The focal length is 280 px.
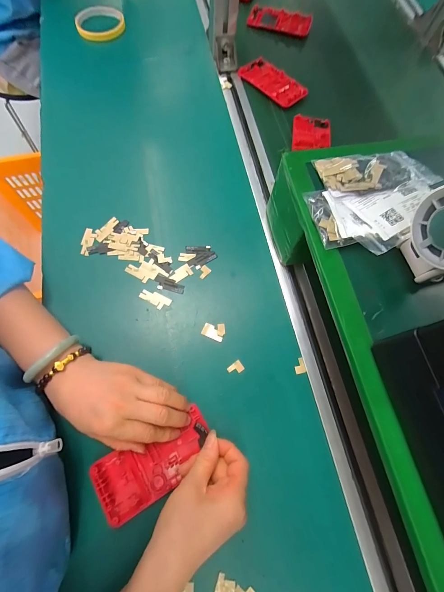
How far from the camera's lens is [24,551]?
0.646 feet

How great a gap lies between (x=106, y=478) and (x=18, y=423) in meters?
0.116

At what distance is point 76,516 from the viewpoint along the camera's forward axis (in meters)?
0.278

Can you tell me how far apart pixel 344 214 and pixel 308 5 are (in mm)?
741

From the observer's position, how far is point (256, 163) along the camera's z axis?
434 mm

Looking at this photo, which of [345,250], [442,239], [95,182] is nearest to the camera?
[442,239]

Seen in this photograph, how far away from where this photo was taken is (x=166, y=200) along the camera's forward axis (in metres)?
1.219

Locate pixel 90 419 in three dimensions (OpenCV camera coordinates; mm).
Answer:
(-120, 114, 255)

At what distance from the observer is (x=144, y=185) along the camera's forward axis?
1166mm

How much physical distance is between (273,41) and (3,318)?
647 millimetres

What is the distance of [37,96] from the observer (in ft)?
2.765

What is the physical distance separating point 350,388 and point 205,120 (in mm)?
770

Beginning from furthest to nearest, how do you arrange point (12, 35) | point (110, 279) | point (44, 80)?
point (44, 80) → point (12, 35) → point (110, 279)

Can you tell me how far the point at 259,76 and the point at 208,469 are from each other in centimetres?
59.6

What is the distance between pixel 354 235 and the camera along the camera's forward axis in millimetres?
260

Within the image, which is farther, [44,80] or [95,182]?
[95,182]

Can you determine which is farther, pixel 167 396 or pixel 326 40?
pixel 326 40

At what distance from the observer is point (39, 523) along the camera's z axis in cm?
21.1

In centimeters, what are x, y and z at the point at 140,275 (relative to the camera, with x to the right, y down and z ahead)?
(-10.8, -2.7, 36.6)

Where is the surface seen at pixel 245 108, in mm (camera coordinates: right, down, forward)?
(40, -314, 466)

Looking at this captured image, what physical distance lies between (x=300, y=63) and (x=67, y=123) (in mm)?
830

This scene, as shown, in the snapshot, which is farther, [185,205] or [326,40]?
[185,205]

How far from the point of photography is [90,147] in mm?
1060
